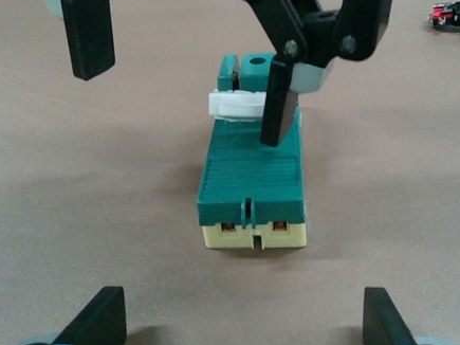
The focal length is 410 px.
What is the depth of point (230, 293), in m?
0.161
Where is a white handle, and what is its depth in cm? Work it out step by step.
Location: (238, 105)
Edges: (236, 119), (237, 90)
Size in the image = √((237 - 236)² + (119 - 90)²) = 29 px
Real size ≈ 1.4 cm
Depth = focal length × real size / size in the image = 410 × 1.4 / 29 = 19.8 cm
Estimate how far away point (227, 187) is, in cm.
16.7
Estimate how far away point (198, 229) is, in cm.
18.9
